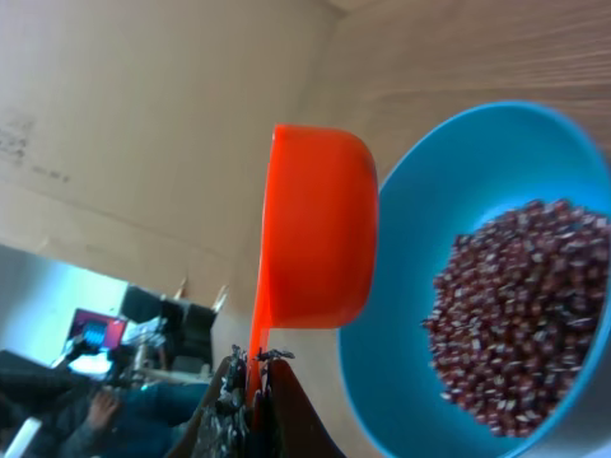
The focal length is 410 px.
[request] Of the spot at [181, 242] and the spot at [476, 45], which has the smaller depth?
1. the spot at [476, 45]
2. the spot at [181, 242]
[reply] 1
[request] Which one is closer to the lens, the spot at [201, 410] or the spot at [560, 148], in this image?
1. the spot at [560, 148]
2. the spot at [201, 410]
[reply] 2
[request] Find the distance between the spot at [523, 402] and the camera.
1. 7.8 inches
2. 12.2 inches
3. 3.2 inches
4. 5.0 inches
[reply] 1
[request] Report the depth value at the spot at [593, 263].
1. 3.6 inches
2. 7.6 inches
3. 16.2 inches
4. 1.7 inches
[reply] 2
